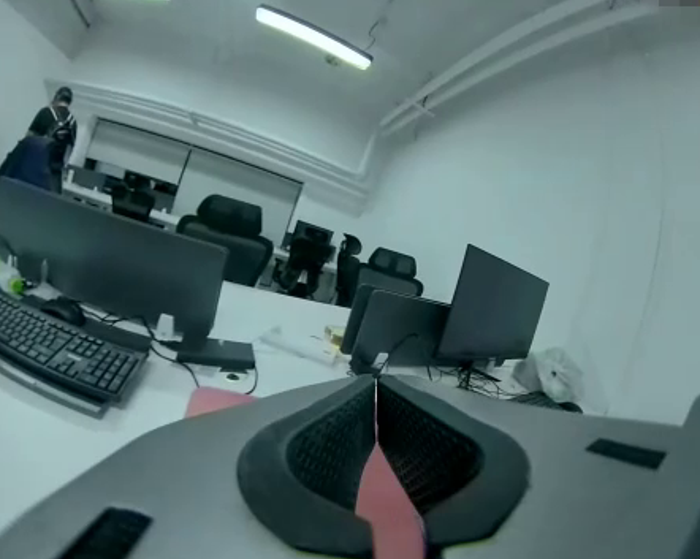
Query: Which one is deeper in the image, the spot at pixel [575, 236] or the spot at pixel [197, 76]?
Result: the spot at pixel [197, 76]
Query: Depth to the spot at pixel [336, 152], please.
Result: Roughly 10.1 feet from the viewpoint.
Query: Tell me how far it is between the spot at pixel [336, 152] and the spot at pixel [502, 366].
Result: roughly 10.4 feet
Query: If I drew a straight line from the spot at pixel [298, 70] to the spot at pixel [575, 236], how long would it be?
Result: About 12.0 feet, straight-line.
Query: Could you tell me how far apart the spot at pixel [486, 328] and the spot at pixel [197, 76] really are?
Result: Just about 13.3 feet.
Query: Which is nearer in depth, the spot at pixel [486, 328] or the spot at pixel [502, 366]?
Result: The spot at pixel [486, 328] sits closer.
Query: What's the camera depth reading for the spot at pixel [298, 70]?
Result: Its depth is about 8.5 feet.
